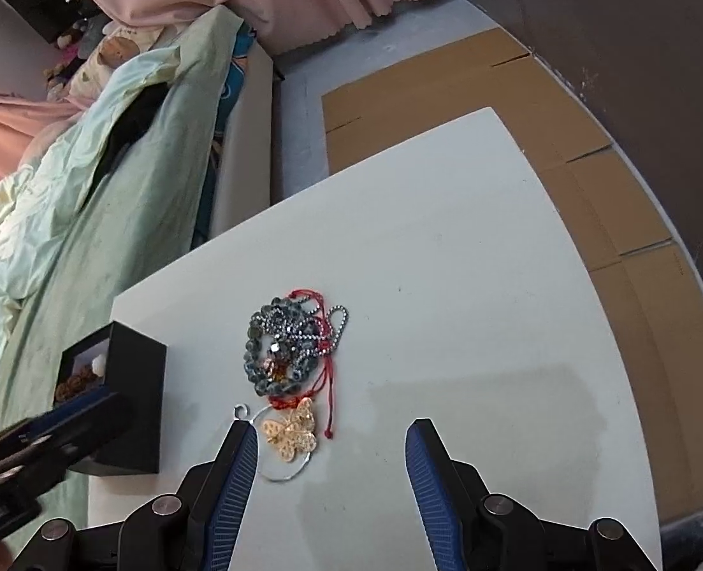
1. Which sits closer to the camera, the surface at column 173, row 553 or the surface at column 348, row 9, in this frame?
The surface at column 173, row 553 is closer.
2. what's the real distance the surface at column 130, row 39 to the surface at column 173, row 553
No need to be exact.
Best guess: 191 cm.
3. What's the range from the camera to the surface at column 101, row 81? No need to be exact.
Looks like 138 cm.
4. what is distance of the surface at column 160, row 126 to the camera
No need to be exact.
67 cm or so.
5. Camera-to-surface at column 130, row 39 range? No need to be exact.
Maybe 127 cm.
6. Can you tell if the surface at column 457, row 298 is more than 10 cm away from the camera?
yes
